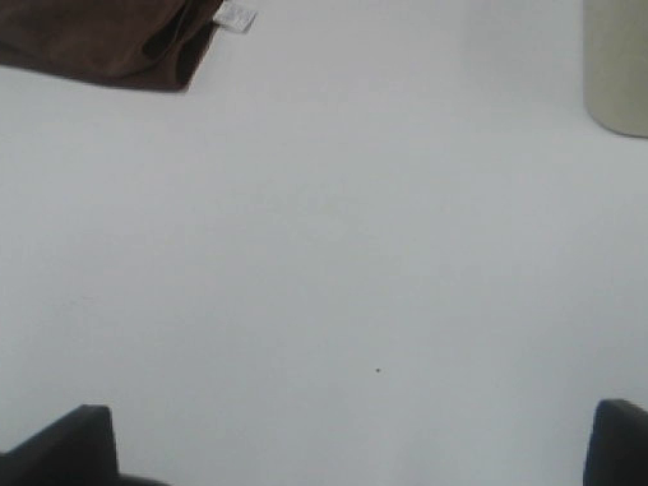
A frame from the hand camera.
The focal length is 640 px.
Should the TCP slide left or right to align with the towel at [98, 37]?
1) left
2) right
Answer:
1
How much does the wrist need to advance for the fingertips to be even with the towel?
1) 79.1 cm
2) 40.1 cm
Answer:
2
